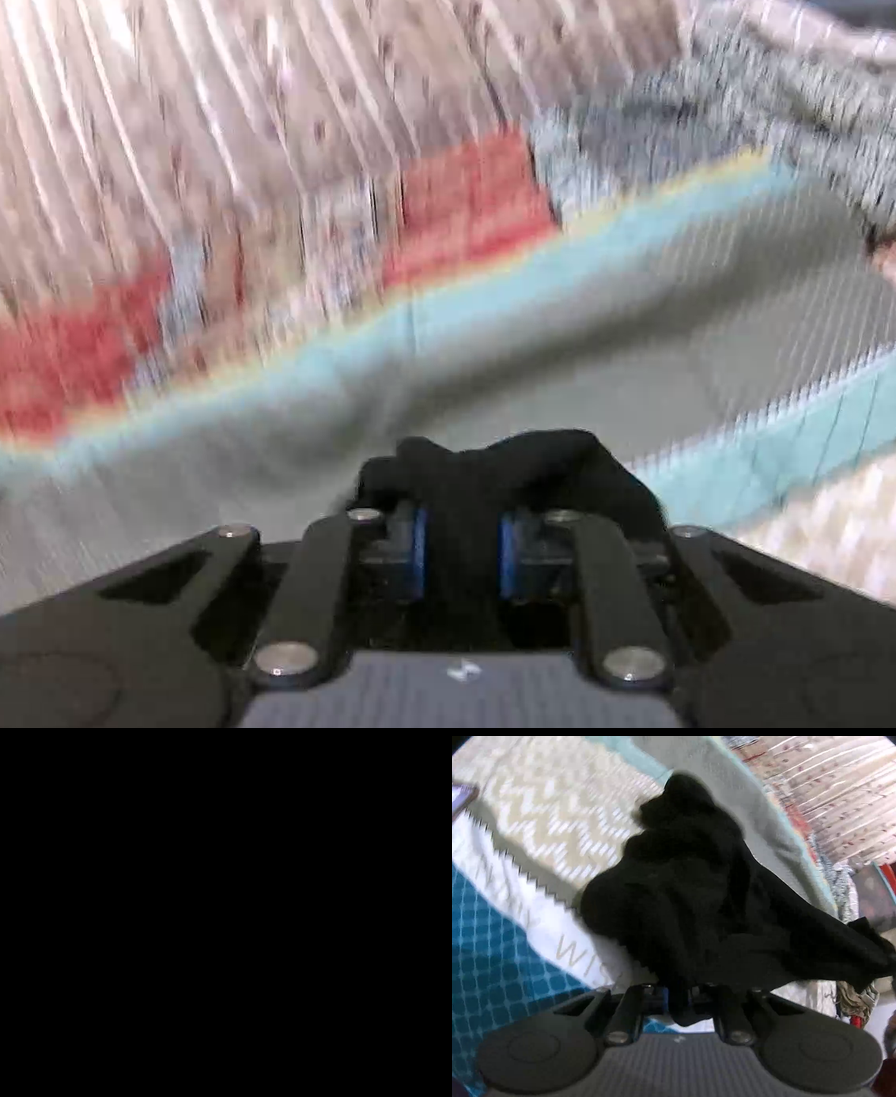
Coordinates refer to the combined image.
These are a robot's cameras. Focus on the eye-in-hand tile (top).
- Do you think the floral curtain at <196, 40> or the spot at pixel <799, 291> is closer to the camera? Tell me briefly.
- The spot at pixel <799, 291> is closer.
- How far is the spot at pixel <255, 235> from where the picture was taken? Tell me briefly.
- I'd estimate 94.7 centimeters.
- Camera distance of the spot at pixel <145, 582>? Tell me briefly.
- Its depth is about 7.2 centimeters.
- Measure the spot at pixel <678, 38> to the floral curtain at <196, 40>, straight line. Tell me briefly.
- 101.0 centimeters
